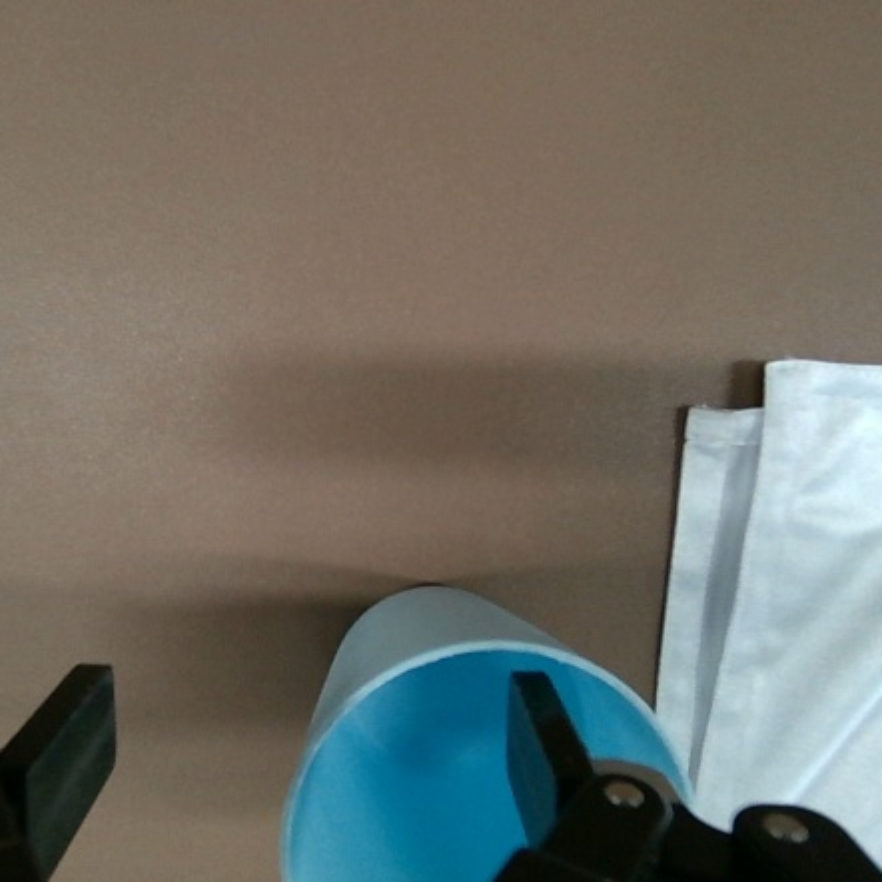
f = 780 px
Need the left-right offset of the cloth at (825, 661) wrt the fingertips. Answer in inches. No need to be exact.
Right by 6 inches.
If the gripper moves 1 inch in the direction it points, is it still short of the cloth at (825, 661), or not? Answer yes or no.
Yes.
